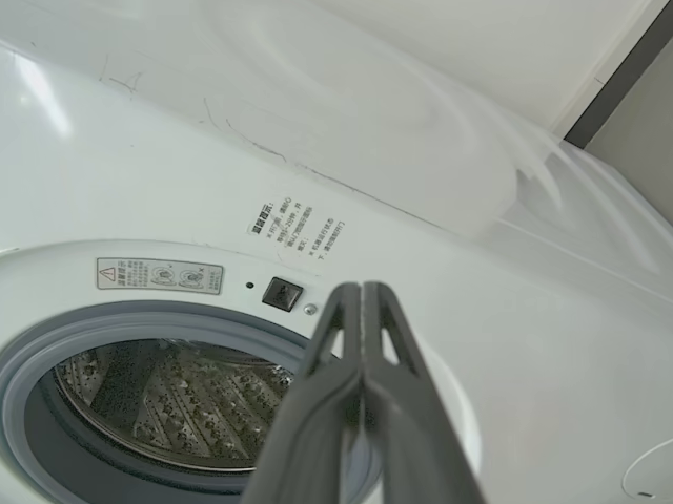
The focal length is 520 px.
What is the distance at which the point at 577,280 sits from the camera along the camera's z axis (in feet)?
1.13

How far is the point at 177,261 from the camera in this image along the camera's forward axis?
0.34m

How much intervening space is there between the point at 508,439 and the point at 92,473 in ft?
1.36

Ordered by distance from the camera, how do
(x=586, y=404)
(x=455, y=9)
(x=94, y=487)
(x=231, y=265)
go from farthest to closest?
(x=455, y=9)
(x=94, y=487)
(x=586, y=404)
(x=231, y=265)

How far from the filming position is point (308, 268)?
1.033ft

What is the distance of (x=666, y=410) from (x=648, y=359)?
0.227 ft

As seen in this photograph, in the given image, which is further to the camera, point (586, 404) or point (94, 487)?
point (94, 487)

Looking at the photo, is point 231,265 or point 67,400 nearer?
point 231,265

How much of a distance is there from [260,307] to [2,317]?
0.593 ft

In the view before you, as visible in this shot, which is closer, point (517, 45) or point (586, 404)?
point (586, 404)

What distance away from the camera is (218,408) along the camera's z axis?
2.621 ft

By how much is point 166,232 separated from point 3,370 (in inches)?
8.08

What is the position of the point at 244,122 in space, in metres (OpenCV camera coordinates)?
(-0.050, -0.072, 0.290)

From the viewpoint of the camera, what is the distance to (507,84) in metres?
0.86

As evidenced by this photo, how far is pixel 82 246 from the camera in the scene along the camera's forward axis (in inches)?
12.95

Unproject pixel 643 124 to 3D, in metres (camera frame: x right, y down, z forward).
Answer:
(0.482, -0.202, 0.798)

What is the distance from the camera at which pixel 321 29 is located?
57.8 cm

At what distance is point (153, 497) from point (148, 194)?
41.4 cm

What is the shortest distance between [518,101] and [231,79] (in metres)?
0.68

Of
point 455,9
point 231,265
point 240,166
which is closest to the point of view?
point 240,166

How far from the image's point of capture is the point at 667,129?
0.75m

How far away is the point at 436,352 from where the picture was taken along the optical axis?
1.163 feet

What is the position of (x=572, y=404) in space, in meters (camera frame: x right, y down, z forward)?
(0.182, 0.118, 0.388)
